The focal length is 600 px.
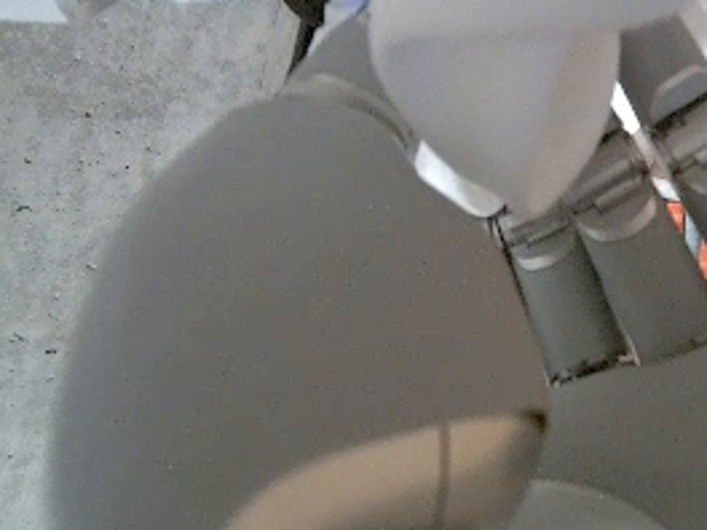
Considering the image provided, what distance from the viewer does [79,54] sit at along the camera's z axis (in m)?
0.700

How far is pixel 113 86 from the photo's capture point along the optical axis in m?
0.732

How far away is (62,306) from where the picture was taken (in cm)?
79.1

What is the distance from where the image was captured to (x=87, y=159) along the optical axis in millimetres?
745

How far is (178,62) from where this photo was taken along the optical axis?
76.0 cm

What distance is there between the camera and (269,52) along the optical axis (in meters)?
0.819
